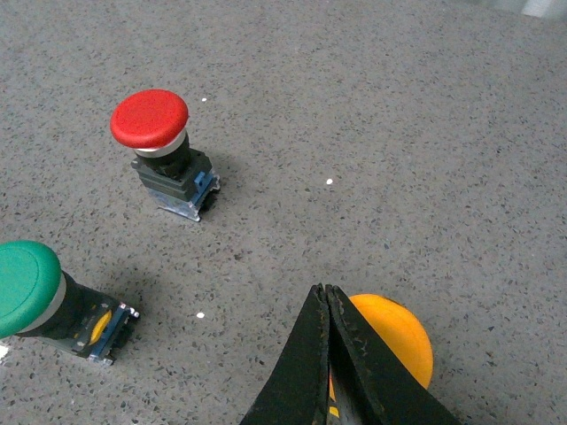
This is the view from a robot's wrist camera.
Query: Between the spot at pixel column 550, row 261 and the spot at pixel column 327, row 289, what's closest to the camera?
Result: spot at pixel column 327, row 289
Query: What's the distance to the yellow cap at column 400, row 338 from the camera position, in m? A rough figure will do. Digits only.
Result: 0.11
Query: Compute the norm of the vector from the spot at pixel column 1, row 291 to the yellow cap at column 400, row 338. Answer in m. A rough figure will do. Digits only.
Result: 0.14
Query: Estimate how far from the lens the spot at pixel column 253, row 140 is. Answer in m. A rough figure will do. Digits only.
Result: 0.26
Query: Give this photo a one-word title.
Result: Buttons
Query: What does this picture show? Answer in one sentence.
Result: Red, green and yellow-orange push buttons lie on a speckled grey surface, with a dark pointed gripper in front of the yellow-orange one.
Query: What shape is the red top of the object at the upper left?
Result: round and slightly domed
